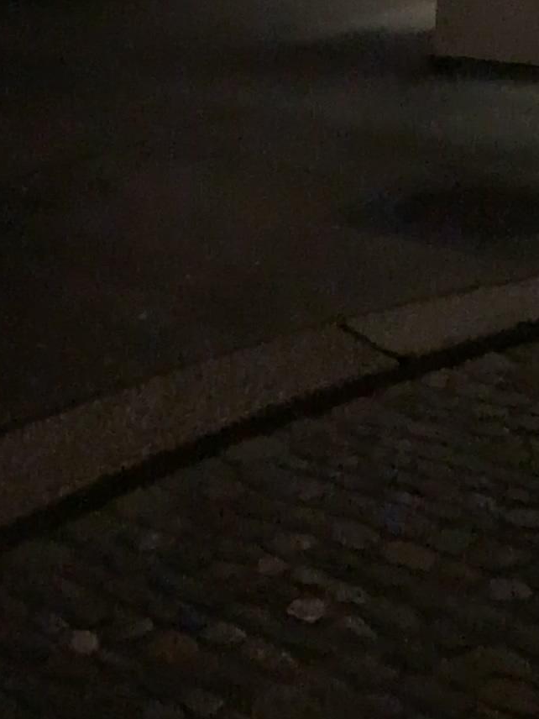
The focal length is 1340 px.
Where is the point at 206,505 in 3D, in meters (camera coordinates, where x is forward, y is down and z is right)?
(2.84, 0.31, -0.13)

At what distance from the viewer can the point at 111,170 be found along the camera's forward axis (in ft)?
16.0

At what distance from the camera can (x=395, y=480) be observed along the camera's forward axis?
9.54 feet

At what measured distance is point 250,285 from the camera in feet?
12.9

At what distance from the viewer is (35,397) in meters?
3.22

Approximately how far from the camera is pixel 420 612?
241 cm

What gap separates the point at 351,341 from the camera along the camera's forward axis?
3590 millimetres

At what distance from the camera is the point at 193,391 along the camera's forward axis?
10.8ft

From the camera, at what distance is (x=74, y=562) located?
2.63 metres

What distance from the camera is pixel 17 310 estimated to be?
3.68 metres
